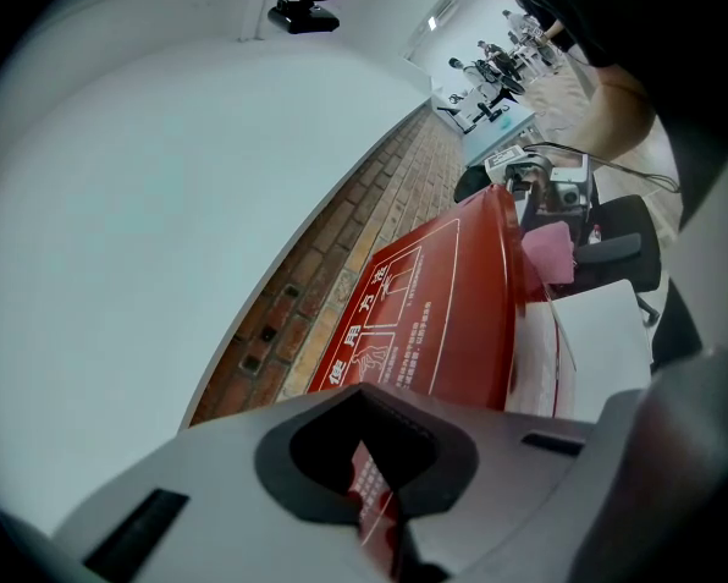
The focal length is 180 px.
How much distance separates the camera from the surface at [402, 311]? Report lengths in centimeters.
14.6 centimeters.
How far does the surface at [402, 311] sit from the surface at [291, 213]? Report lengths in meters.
0.322 meters.
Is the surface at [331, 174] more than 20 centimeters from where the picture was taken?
Yes.
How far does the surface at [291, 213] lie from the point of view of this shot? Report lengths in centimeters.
34.8 centimeters.
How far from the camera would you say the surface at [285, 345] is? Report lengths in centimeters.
40.7 centimeters.
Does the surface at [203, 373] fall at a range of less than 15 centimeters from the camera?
No.
